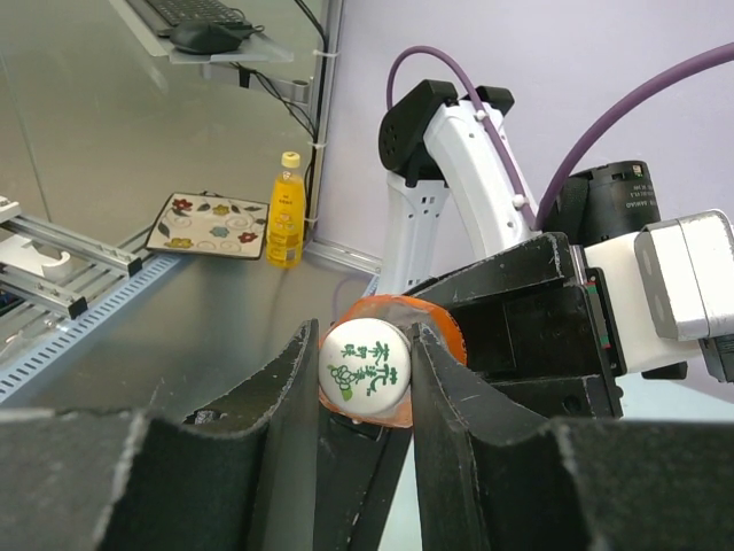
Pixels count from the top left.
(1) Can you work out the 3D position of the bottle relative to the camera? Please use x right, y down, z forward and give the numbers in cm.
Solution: (-16.6, -5.4, 84.7)
